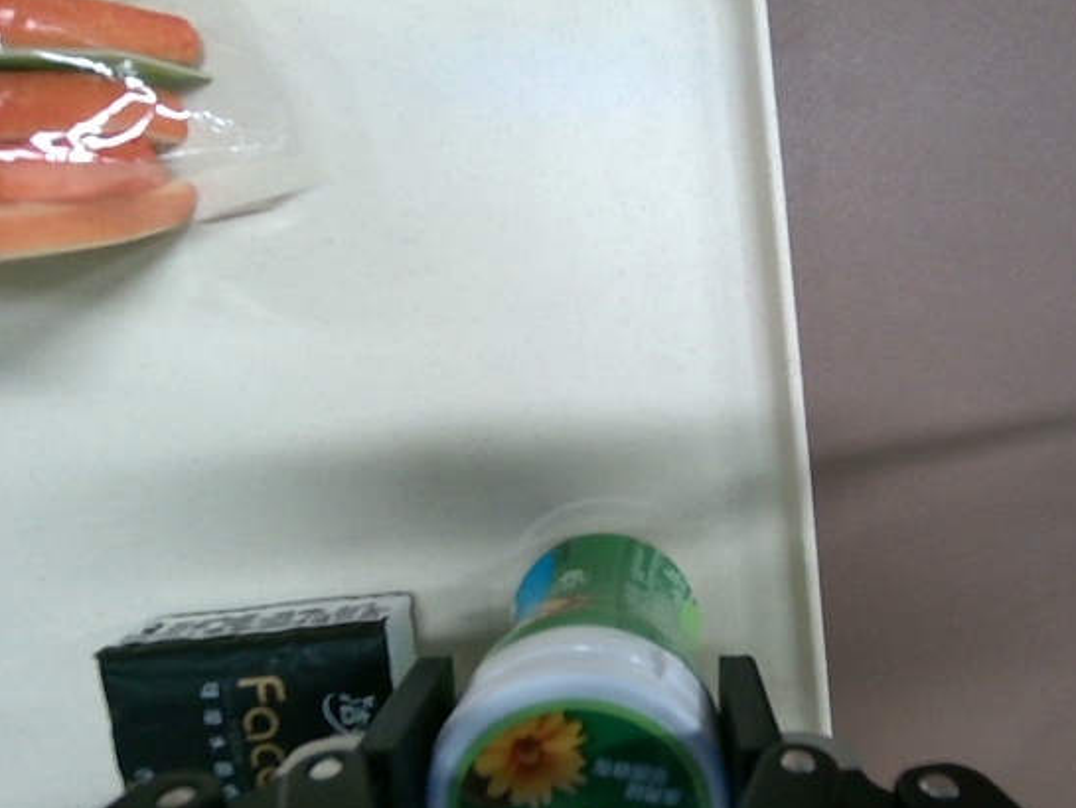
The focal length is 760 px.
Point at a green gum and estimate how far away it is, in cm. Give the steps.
Location: (579, 771)
Edge pixels: (453, 715), (713, 715)
Span in the image = 713 − 453 = 260 px
Physical span ≈ 4.6 cm
Distance from the camera = focal length × physical span / span in the image = 760 × 4.6 / 260 = 13.4 cm
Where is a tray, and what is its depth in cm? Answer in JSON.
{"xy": [492, 323], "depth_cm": 20.2}
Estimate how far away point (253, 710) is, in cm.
19.1
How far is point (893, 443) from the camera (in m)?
0.212
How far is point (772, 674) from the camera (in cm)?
21.7
